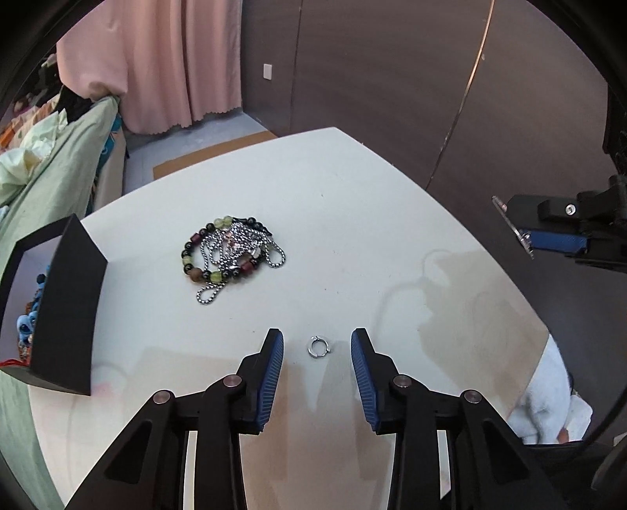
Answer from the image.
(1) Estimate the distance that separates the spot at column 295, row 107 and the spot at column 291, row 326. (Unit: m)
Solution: I get 1.064 meters.
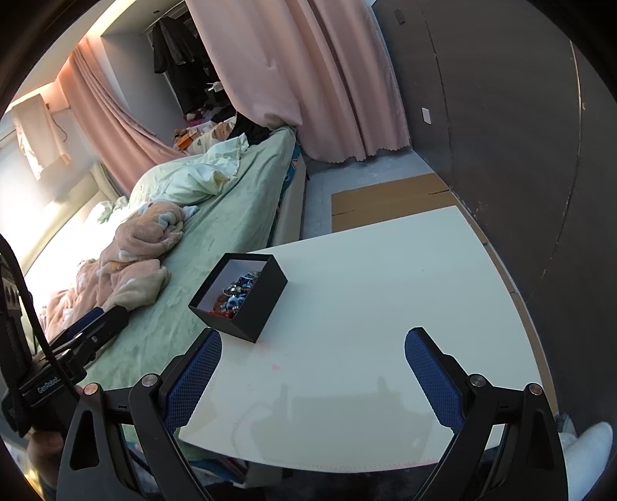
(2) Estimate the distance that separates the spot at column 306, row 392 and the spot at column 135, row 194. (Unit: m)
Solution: I get 1.990 meters.
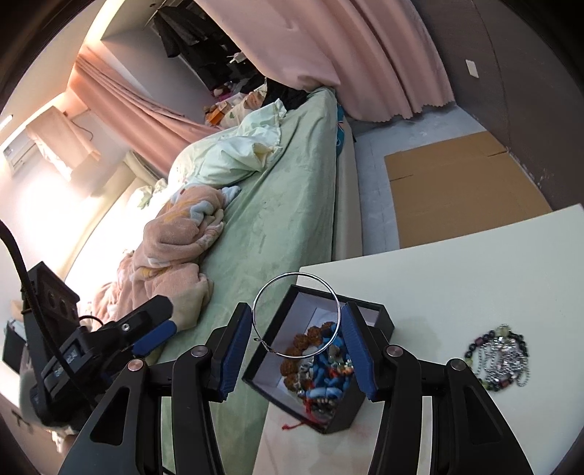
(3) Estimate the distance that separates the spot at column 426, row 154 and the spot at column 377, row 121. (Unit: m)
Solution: I get 0.532 meters.
